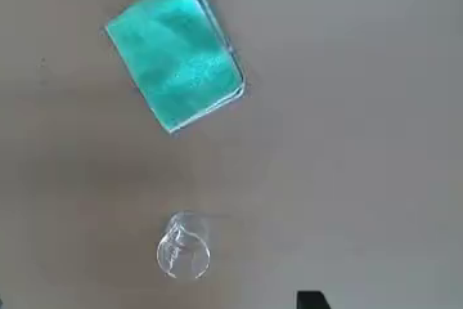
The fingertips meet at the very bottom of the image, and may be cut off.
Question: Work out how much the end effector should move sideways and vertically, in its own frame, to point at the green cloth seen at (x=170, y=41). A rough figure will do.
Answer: 1 cm left / 10 cm up.

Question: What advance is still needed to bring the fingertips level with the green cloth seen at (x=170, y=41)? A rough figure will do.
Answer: 42 cm forward.

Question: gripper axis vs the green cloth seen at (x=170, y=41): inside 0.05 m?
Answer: no

